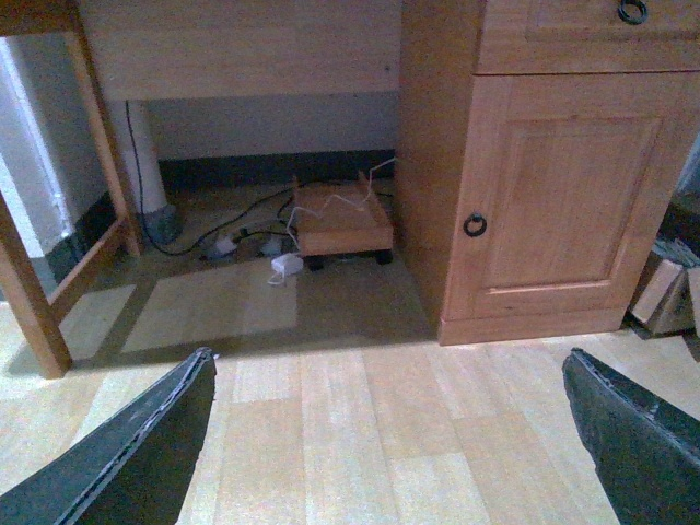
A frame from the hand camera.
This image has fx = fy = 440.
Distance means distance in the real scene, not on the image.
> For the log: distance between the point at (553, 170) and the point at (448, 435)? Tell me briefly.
Roughly 0.487 m in a straight line.
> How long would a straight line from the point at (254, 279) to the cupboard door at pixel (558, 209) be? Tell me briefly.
roughly 0.743 m
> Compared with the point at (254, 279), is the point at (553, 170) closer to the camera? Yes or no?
Yes
